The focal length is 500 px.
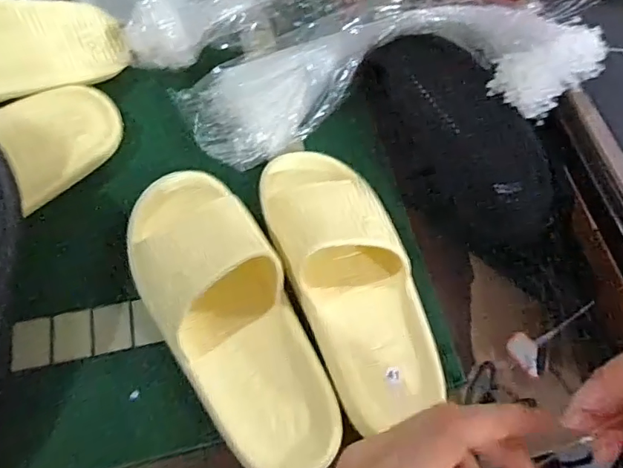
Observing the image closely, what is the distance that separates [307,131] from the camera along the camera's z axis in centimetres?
50.3

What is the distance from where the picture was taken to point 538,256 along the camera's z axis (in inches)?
18.17

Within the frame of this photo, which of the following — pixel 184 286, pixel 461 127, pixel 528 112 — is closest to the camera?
pixel 184 286

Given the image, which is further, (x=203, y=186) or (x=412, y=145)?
(x=412, y=145)

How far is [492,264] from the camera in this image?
47.7 cm

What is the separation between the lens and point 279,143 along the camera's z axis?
0.494 m

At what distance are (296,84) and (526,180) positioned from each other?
24.2cm

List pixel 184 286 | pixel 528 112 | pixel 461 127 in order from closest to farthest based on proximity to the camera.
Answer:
1. pixel 184 286
2. pixel 528 112
3. pixel 461 127

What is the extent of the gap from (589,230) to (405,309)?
0.177 metres

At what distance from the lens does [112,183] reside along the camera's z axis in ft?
1.623

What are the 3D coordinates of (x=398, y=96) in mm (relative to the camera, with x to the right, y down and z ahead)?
(91, -145, 517)

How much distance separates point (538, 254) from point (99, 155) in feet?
1.394

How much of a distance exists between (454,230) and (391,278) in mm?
90

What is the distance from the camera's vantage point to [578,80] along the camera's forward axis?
0.418m

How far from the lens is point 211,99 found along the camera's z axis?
19.71 inches

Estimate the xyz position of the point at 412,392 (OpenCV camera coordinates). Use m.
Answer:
(0.080, 0.124, 0.412)

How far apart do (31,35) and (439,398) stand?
0.481 metres

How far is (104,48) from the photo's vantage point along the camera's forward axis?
19.89 inches

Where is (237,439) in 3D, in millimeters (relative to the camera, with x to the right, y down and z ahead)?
(-53, 147, 381)

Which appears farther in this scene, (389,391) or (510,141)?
(510,141)

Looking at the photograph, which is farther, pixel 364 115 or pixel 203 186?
pixel 364 115

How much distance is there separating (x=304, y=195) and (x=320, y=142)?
0.105 meters

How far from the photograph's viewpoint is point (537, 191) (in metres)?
0.463
